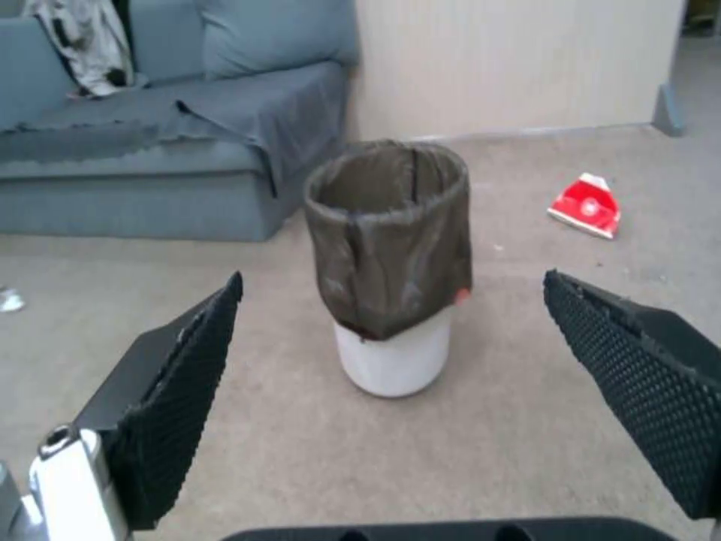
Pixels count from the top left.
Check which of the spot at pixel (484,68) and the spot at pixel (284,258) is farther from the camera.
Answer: The spot at pixel (484,68)
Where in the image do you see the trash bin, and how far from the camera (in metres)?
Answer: (391,264), 0.441 m
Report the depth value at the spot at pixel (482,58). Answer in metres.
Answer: ~1.487 m
